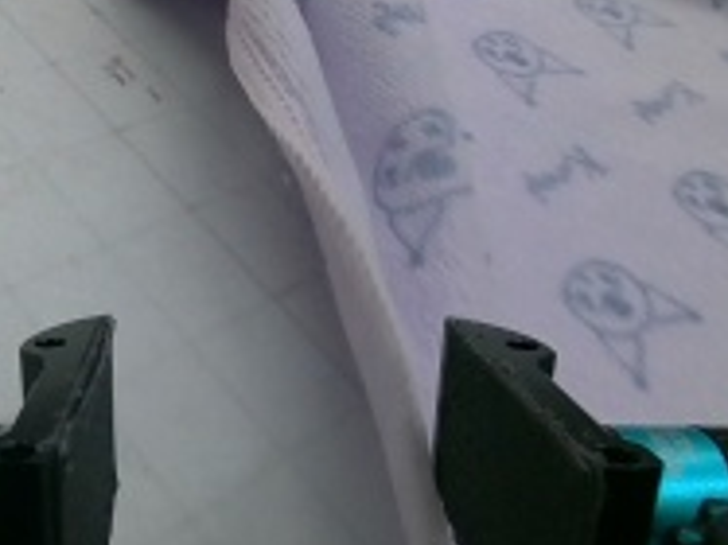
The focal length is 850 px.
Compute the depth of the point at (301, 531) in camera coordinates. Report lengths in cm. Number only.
12.2
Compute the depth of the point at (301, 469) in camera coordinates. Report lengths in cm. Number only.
12.9
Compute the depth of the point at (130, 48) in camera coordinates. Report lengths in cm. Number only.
18.4
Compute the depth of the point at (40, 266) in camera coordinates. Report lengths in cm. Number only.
13.5
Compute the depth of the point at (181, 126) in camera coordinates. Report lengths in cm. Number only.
17.3
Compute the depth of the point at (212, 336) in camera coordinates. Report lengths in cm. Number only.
14.0
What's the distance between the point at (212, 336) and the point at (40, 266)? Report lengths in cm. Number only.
3.1
